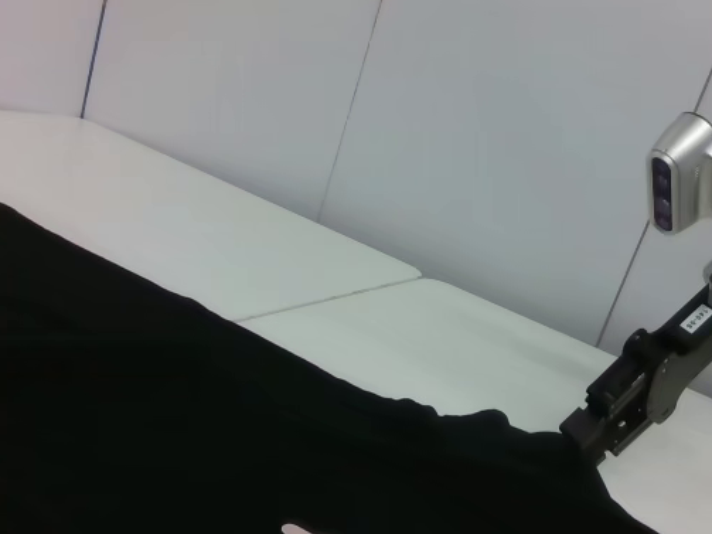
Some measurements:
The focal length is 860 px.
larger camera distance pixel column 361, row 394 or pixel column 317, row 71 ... pixel column 317, row 71
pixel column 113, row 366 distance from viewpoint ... 50.8 cm
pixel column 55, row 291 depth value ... 58.7 cm
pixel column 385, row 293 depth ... 81.6 cm
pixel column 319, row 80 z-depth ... 98.5 cm
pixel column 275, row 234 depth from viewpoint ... 89.0 cm
